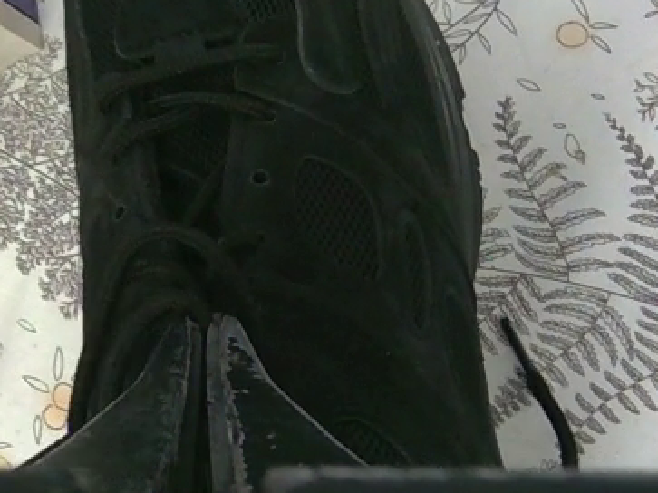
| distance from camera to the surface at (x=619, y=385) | 24cm |
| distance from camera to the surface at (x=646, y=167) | 24cm |
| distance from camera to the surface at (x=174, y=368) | 11cm |
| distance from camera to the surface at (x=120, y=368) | 15cm |
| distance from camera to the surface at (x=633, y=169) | 24cm |
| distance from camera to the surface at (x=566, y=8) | 24cm |
